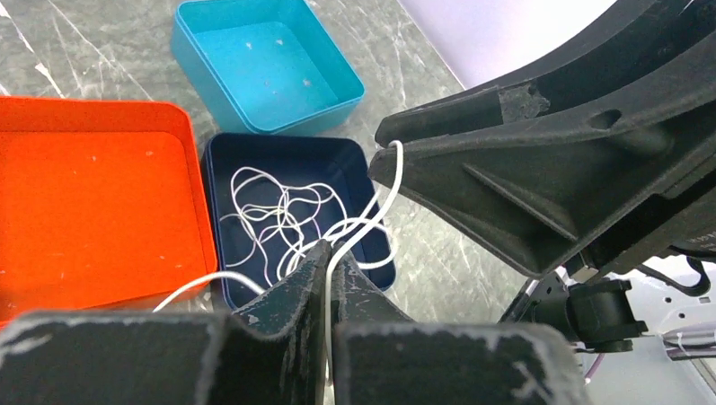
* **distance camera to the spot at pixel [391, 130]:** 17.4 centimeters
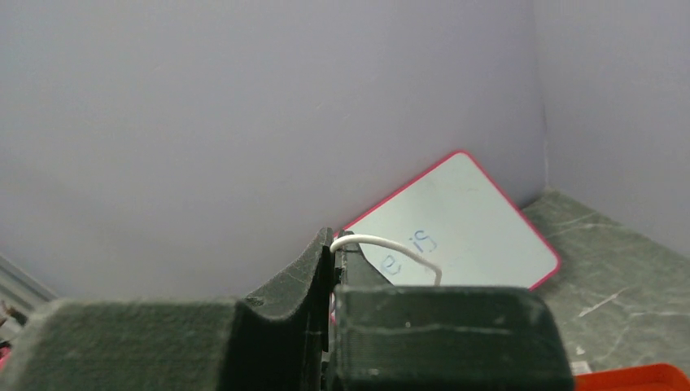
* **distance camera to the spot at pixel [199, 214]:** 62.3 centimeters
